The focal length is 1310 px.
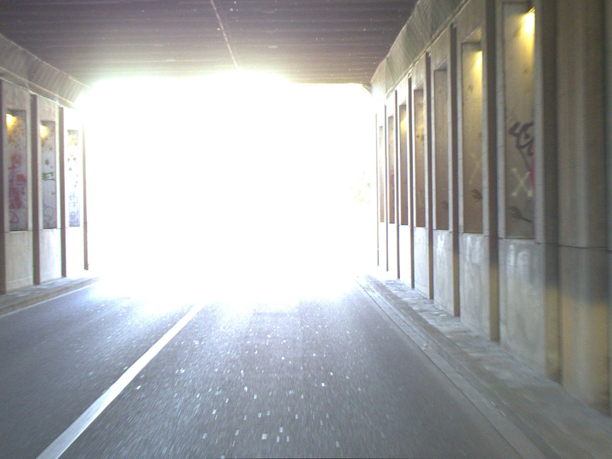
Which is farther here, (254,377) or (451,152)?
(451,152)

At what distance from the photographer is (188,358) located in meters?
13.4

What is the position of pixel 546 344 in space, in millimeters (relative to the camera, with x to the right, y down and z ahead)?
(2054, 973, 11207)

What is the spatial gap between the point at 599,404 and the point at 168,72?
20869 mm

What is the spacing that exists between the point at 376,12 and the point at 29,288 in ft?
28.5

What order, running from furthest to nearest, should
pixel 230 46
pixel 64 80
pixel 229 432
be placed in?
pixel 64 80 > pixel 230 46 > pixel 229 432

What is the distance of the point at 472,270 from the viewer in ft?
53.2

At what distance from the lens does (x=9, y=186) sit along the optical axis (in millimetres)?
23187

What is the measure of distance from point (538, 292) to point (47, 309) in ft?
36.8

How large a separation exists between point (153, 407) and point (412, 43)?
14.6 meters

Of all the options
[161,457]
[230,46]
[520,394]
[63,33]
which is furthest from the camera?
[230,46]

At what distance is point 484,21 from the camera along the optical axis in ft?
49.1

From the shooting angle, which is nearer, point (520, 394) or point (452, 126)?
point (520, 394)

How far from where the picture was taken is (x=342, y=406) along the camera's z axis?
1018 cm

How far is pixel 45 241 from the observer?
86.2 feet

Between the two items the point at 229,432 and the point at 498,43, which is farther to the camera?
the point at 498,43

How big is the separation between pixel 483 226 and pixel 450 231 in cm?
318

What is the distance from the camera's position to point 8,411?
9899 millimetres

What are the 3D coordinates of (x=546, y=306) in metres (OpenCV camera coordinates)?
(2.06, 0.65, 11.23)

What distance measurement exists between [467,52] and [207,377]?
697 centimetres

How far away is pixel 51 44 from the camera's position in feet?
78.8

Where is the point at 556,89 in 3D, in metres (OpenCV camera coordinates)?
(2.08, -1.16, 10.86)

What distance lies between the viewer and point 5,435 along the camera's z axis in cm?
879
